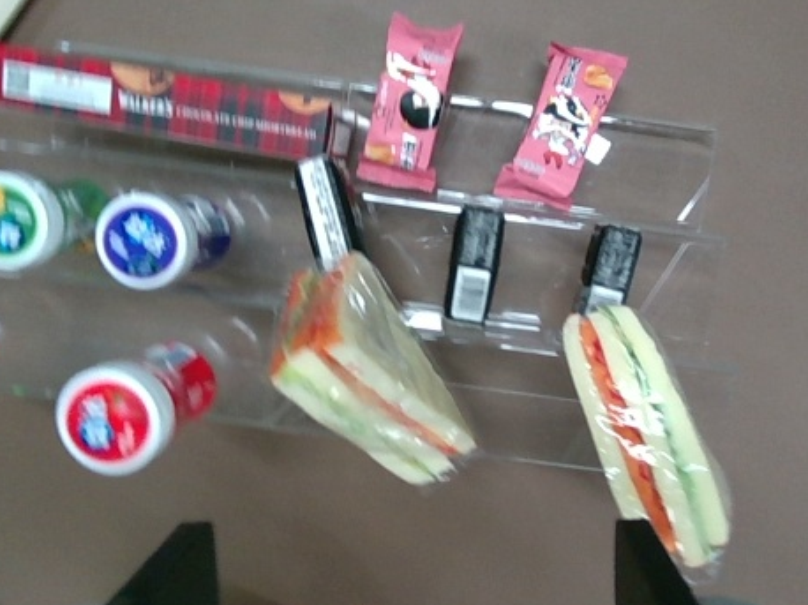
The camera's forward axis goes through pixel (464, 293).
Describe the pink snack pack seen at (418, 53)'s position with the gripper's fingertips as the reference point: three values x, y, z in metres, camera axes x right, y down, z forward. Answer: (-0.023, -0.224, 0.327)
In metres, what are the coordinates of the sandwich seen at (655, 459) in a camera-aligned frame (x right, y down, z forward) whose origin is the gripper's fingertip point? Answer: (0.107, 0.032, 0.192)
